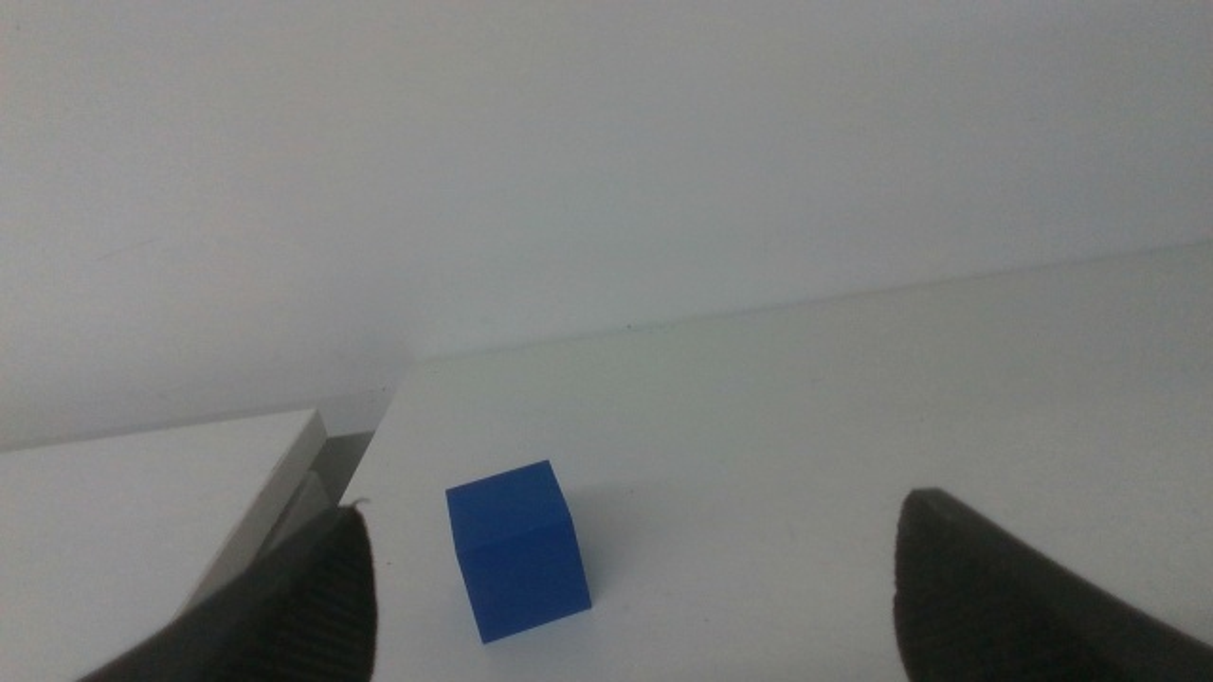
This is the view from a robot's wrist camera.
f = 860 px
object width the blue cube: 5cm.
the blue cube length: 7cm.
